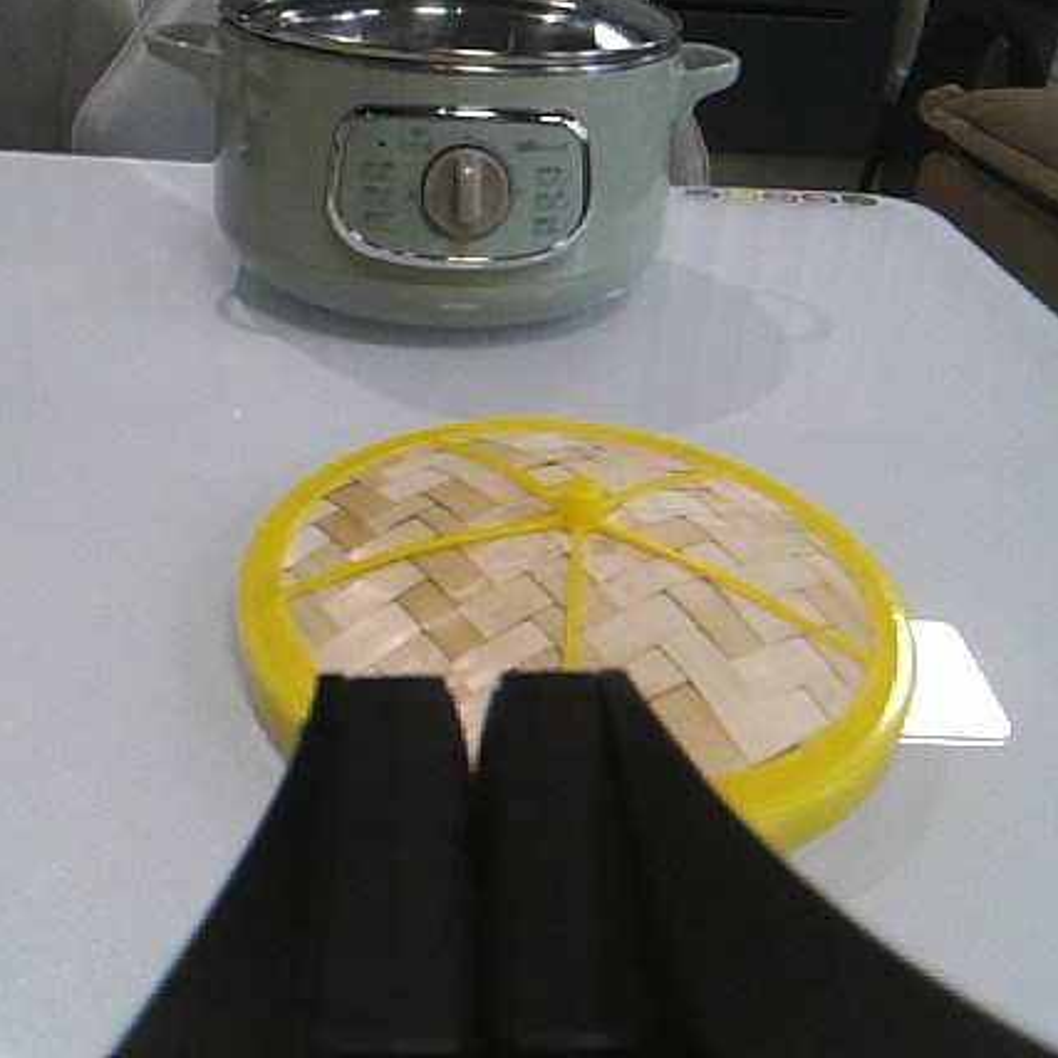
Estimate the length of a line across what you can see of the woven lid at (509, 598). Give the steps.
Physical size ≈ 21.0 cm
Edges: (254, 547), (910, 679)
Apparent size = √((910 − 254)² + (679 − 547)²) = 669 px
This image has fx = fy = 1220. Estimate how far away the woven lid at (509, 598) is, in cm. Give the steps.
Depth = focal length × physical size ÷ apparent size = 1220 × 21.0 ÷ 669 = 38.3 cm
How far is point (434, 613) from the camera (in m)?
0.362
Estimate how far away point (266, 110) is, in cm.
56.8
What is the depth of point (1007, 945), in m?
0.308
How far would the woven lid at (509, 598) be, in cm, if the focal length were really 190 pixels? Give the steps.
Depth = focal length × physical size ÷ apparent size = 190 × 21.0 ÷ 669 = 6.0 cm
